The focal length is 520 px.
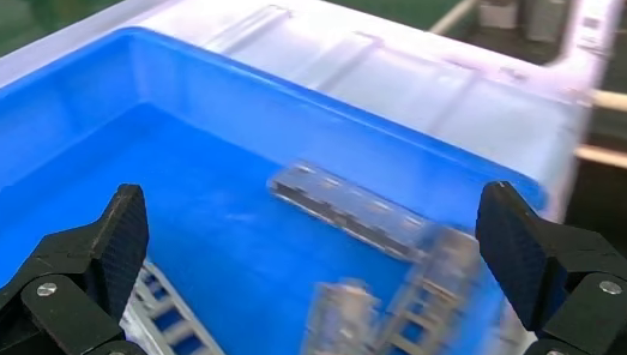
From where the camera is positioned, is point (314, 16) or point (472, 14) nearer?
point (314, 16)

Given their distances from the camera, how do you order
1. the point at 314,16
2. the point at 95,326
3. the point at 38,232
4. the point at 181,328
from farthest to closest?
the point at 314,16, the point at 38,232, the point at 181,328, the point at 95,326

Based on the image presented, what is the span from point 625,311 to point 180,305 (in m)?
0.232

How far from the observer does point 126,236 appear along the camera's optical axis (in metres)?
0.137

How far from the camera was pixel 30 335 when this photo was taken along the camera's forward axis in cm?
9.8

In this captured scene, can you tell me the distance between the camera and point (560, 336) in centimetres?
9.4

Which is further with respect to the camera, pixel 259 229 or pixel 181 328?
pixel 259 229

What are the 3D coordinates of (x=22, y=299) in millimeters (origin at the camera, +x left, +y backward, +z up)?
(58, -99, -24)

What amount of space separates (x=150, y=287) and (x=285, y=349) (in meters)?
0.087

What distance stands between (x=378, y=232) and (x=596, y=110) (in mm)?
842

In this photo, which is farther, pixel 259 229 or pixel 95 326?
pixel 259 229

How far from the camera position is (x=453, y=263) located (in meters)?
0.325

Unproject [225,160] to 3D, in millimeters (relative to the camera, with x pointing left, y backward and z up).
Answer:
(71, -418, 14)

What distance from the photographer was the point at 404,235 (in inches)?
13.70

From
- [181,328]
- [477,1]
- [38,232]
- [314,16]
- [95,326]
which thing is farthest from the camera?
[477,1]

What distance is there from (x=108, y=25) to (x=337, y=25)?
0.847 feet

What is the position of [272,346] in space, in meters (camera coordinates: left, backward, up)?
(0.024, -0.303, -0.098)

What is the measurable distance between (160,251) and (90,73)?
16.7 centimetres

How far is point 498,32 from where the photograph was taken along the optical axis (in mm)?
1335

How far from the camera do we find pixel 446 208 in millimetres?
353

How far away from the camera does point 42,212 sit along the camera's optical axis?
1.219 feet

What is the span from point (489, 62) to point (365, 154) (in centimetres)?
24.5

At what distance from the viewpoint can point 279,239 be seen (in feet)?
1.183
